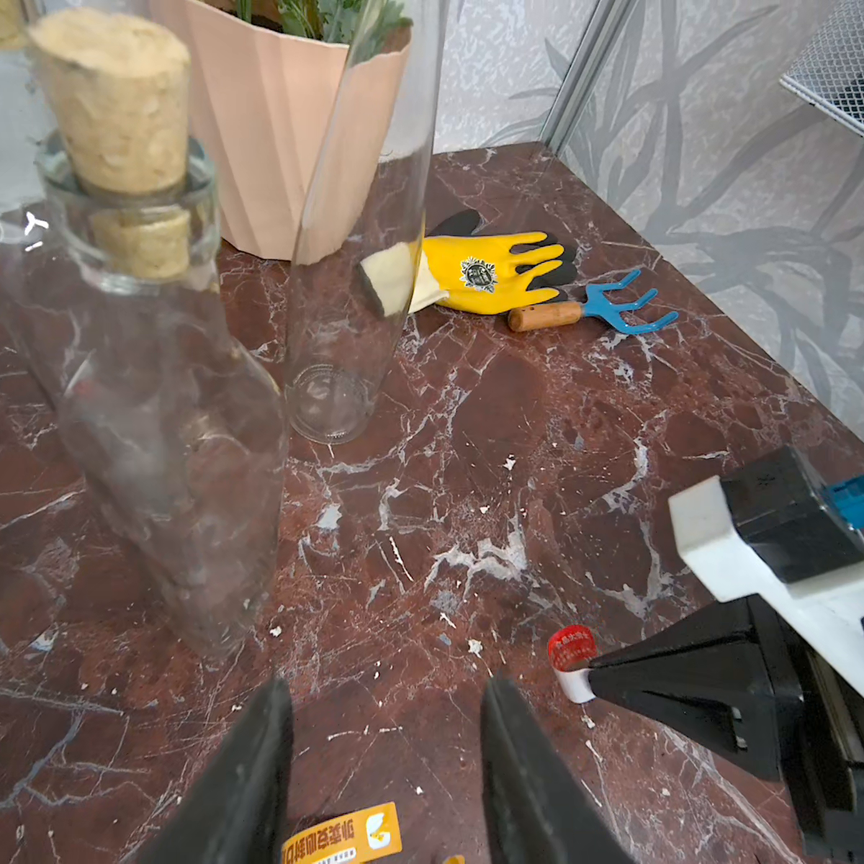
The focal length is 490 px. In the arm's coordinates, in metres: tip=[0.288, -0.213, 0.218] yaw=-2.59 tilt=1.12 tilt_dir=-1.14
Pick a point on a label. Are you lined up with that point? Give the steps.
Label: pixel (361, 835)
Going straight down, the gripper lands at: (294, 772)
Gap right in the picture ≈ 0.037 m
Gap up in the picture ≈ -0.026 m
Picture right, in the arm's axes = (cos(yaw), sin(yaw)) = (cos(-2.59), sin(-2.59)) = (-0.852, -0.524)
Picture up, in the arm's axes = (-sin(yaw), cos(yaw)) = (0.524, -0.852)
Move = gap right × picture right + gap up × picture up = 0.037 × (-0.852, -0.524) + (-0.026) × (0.524, -0.852) = (-0.045, 0.003) m
New position = tip + move = (0.288, -0.213) + (-0.045, 0.003) = (0.243, -0.210) m
Length of the move = √((-0.045)² + 0.003²) = 0.045 m
Lined up (within 0.02 m)? 0.045 ≥ 0.02, so no
